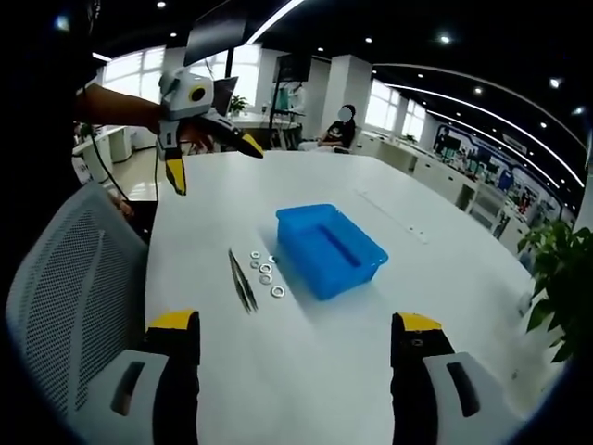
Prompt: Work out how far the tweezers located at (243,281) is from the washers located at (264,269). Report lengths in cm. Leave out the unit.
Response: 4.0

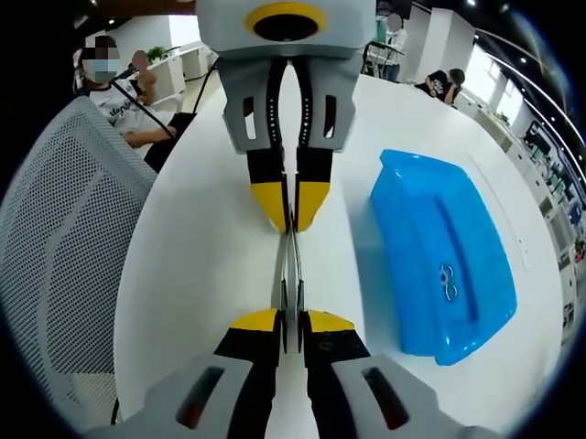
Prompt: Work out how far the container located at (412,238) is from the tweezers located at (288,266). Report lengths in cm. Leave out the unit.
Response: 9.1

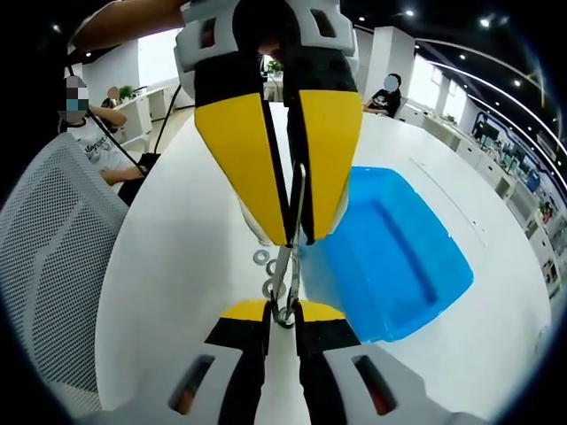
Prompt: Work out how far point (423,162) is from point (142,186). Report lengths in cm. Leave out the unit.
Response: 62.5

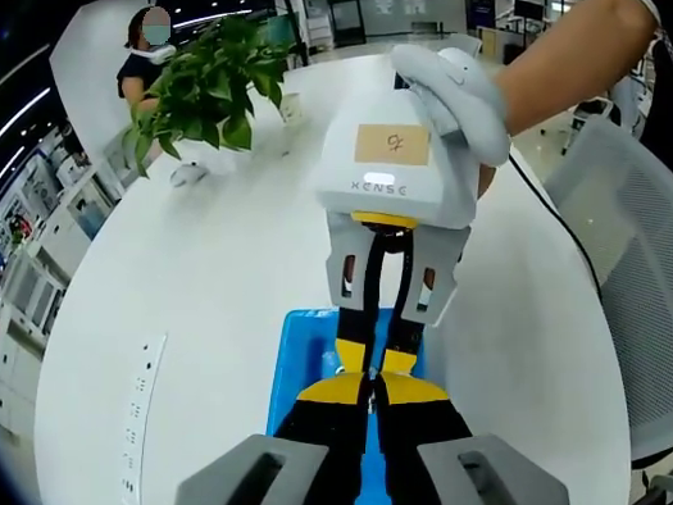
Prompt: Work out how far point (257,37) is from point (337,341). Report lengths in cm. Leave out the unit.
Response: 55.4

